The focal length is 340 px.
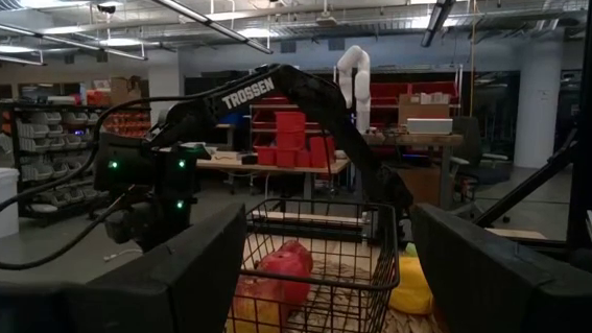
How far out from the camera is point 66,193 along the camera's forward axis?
12.091 feet

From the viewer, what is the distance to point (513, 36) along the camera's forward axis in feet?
15.623

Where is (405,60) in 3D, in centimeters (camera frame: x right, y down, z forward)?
(163.6, -158.9, 496.5)

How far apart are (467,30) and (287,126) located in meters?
3.912

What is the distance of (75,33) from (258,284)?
636.4cm

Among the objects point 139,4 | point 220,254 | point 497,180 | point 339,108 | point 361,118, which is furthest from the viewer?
point 139,4

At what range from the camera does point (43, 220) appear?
362.4 centimetres

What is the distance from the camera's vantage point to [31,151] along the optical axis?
138.64 inches

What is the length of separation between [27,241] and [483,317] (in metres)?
3.954

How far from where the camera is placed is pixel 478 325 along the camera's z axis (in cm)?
7.4

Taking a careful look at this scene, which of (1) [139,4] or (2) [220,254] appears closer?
(2) [220,254]

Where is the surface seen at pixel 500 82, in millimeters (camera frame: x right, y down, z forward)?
(3016, -1231, 4848)

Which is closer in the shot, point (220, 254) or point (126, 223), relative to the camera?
point (220, 254)

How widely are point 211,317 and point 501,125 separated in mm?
5749

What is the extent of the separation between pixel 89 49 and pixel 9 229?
3336mm

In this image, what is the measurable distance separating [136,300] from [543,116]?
5.940 meters

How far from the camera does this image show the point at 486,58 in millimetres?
4845

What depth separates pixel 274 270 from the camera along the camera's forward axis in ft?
1.488

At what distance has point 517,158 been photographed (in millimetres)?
4882

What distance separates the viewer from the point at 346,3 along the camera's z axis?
413.9 centimetres

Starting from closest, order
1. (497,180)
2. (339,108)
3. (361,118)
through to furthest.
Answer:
(339,108) → (361,118) → (497,180)

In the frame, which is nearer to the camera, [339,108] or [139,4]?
[339,108]

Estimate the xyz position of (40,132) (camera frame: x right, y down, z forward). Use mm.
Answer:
(-2664, -359, 3550)
